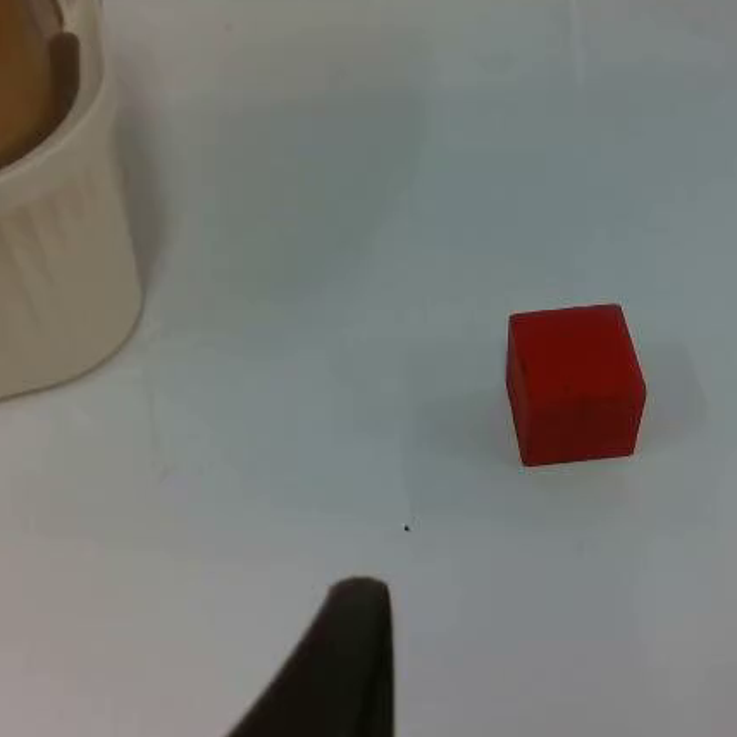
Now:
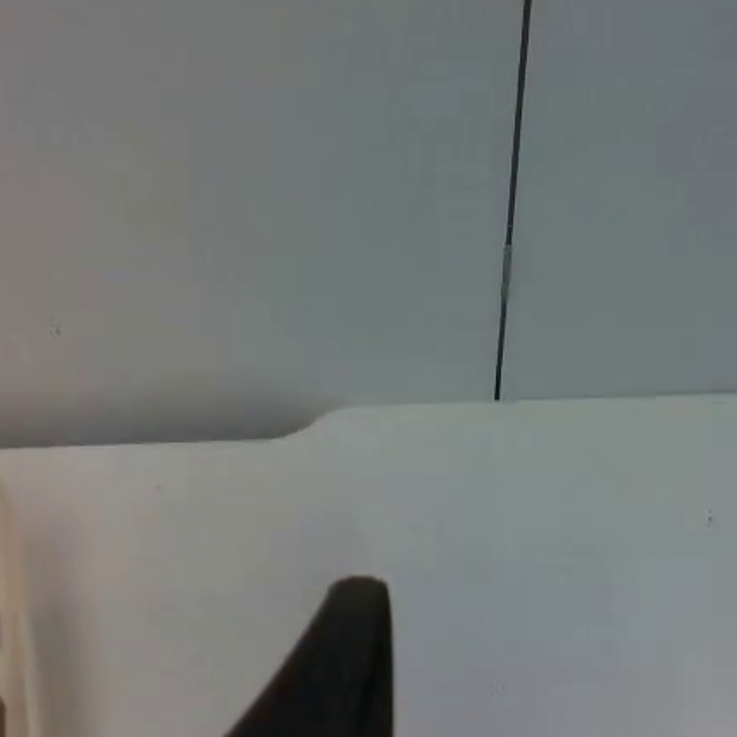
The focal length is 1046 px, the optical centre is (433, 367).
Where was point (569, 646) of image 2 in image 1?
[636, 145]
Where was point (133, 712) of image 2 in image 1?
[204, 184]
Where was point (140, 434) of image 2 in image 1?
[206, 1]
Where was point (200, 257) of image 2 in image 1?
out of view
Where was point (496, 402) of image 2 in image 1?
out of view
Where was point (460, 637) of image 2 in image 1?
[526, 138]
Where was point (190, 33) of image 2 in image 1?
out of view
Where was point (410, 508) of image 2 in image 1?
[477, 45]
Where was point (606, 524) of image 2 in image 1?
[680, 56]
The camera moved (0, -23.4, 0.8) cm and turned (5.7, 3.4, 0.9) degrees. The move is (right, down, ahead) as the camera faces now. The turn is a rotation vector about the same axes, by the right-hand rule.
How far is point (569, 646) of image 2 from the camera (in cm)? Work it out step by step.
In image 1: (636, 145)
Lens distortion: small
Corrected for the turn = (636, 145) rotated by (-5.7, -3.4, -0.9) degrees = (567, 251)
Shift in y = 251 - 646 = -395 px
Pixels from centre = 251 - 367 = -116 px
Depth = (focal length * move down - pixels from centre * move ahead) / shift = (1046 * (-23.4) - (-116) * 0.8) / (-395) = (-24476.4 - (-92.8)) / (-395) = -24383.6 / (-395) = 61.7 cm
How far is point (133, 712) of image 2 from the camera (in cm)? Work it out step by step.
In image 1: (204, 184)
Lens distortion: small
Corrected for the turn = (204, 184) rotated by (-5.7, -3.4, -0.9) degrees = (139, 292)
Shift in y = 292 - 712 = -420 px
Pixels from centre = 292 - 367 = -75 px
Depth = (focal length * move down - pixels from centre * move ahead) / shift = (1046 * (-23.4) - (-75) * 0.8) / (-420) = (-24476.4 - (-60)) / (-420) = -24416.4 / (-420) = 58.1 cm
